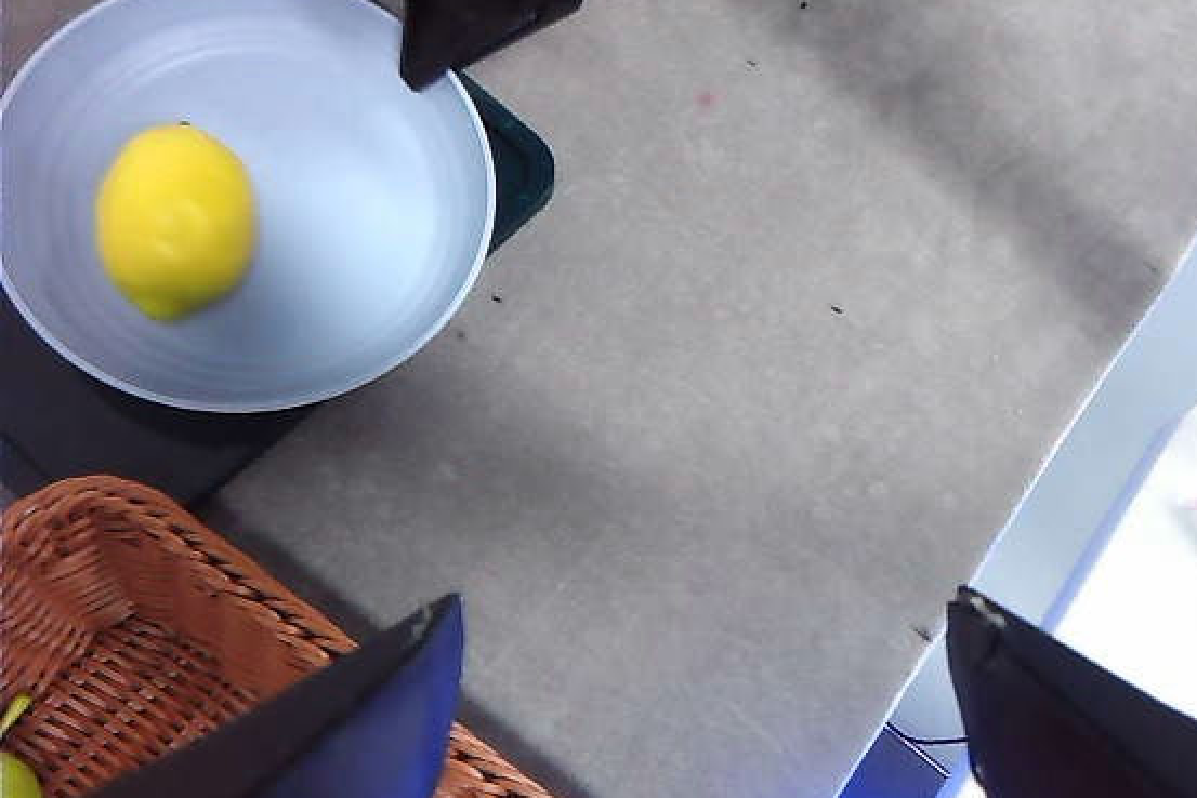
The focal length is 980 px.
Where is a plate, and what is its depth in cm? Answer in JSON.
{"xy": [373, 176], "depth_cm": 46.3}
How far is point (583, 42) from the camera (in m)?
0.52
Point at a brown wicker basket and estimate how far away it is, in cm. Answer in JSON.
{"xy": [146, 630], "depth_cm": 38.1}
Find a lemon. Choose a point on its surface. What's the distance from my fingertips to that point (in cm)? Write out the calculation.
Where the fingertips would meet: pixel (716, 661), depth ≈ 12.3 cm
Lemon: pixel (176, 202), depth ≈ 39.0 cm
Forward = object depth - fingertip depth = 39.0 - 12.3 = 26.7 cm
Right of the fingertips ≈ -21.1 cm
Down from the fingertips ≈ -11.8 cm
Total distance = √(forward² + right² + down²) = √(26.7² + (-21.1)² + (-11.8)²) = 36.0 cm
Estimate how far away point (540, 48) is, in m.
0.52
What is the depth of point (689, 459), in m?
0.45
